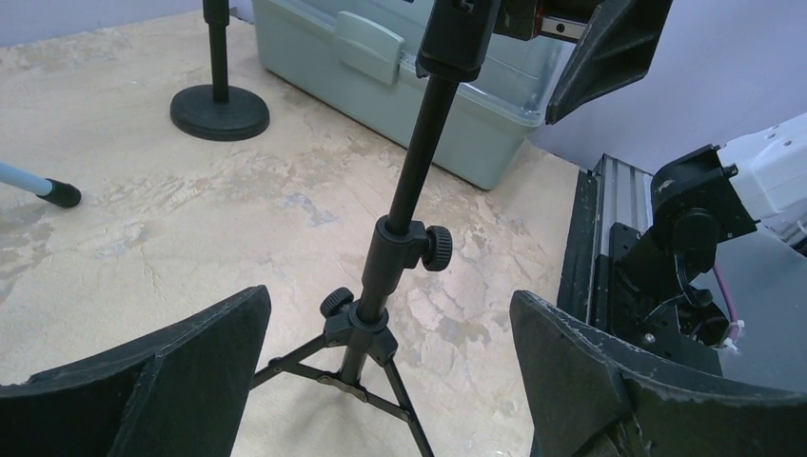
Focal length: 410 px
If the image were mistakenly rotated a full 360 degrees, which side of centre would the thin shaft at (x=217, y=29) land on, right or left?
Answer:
left
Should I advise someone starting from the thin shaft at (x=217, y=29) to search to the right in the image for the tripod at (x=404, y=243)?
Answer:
yes
